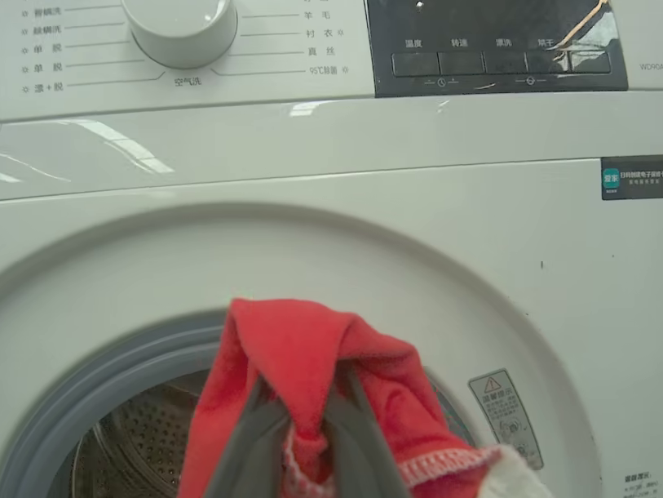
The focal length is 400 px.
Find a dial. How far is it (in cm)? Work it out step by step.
Pixel: (184, 29)
Edge pixels: (133, 34), (235, 34)
Apparent size = 235 - 133 = 102 px
Real size ≈ 4.9 cm
Depth = focal length · real size / apparent size = 400 · 4.9 / 102 = 19.2 cm
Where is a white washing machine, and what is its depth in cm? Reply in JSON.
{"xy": [408, 162], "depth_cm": 21.5}
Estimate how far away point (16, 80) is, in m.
0.197
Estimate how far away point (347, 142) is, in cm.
21.1
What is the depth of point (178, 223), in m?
0.207
